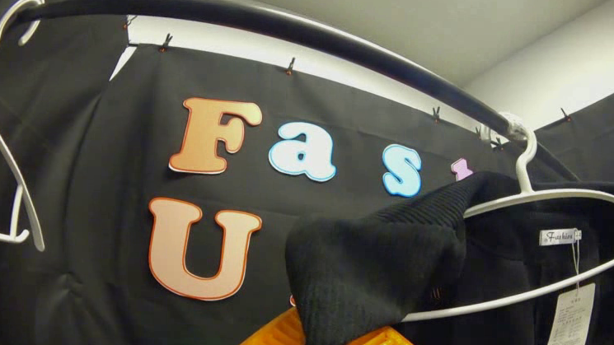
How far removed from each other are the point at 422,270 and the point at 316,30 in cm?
15.9

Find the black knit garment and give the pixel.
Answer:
[375,272]

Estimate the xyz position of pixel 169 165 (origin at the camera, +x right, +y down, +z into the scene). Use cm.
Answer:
(-39.2, -2.5, 67.7)

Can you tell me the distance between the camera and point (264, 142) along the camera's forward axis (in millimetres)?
809

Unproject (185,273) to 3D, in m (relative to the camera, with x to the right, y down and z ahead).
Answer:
(-0.315, 0.290, 0.576)

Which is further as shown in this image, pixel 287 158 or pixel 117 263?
pixel 287 158

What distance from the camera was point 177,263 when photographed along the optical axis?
581 mm

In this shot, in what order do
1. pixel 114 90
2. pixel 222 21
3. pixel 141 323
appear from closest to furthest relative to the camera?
1. pixel 222 21
2. pixel 141 323
3. pixel 114 90

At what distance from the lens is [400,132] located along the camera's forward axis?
3.324 feet

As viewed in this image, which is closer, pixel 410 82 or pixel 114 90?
pixel 410 82

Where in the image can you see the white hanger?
(546, 195)

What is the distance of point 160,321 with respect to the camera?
509mm

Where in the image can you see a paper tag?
(570, 321)

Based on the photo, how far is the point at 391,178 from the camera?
891mm

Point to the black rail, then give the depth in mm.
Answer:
[292, 32], 134 mm

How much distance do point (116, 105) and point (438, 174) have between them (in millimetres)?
1234

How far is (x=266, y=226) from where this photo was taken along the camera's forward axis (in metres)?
0.695

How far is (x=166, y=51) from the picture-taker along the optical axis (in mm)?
876

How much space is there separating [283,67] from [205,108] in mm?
402

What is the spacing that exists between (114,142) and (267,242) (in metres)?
0.574

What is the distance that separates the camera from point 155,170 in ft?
2.165
